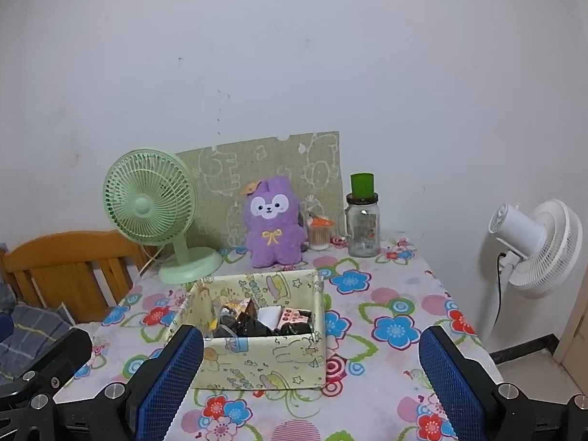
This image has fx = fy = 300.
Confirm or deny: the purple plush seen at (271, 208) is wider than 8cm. Yes
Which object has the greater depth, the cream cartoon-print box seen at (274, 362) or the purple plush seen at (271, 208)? The purple plush, I'd say.
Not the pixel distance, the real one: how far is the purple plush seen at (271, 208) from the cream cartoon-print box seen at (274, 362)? They're about 16.9in apart.
